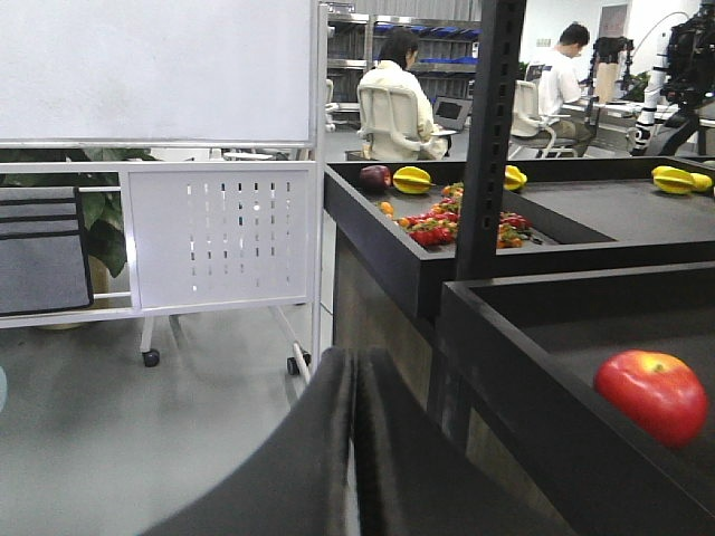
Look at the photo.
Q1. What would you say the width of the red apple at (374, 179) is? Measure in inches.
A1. about 3.6 in

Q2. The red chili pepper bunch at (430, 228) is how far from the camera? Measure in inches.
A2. about 47.3 in

